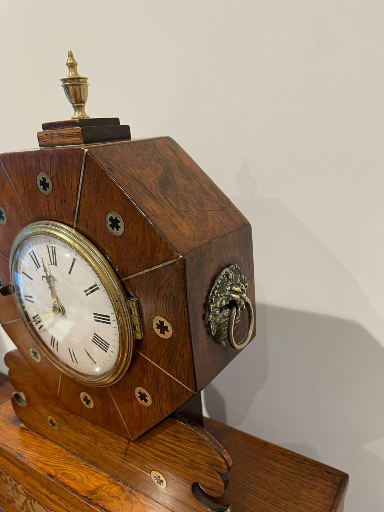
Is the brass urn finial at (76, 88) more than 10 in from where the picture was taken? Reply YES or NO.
YES
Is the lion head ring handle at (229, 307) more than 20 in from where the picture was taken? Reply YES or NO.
NO
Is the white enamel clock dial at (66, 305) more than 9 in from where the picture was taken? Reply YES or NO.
YES
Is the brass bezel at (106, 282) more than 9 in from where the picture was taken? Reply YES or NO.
YES
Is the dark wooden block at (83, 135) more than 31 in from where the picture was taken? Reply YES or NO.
NO
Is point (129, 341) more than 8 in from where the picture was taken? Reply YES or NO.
YES
